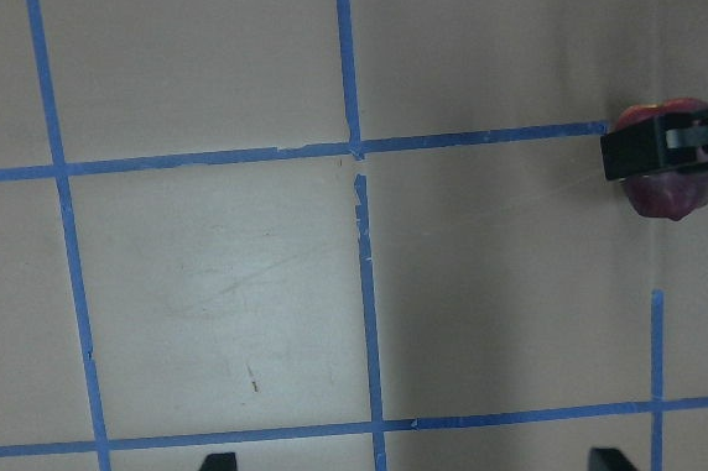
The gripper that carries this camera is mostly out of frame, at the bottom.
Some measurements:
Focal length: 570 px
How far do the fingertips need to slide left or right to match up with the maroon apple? 20.1 cm to the right
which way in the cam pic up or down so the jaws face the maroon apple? up
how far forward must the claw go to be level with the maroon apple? around 25.4 cm
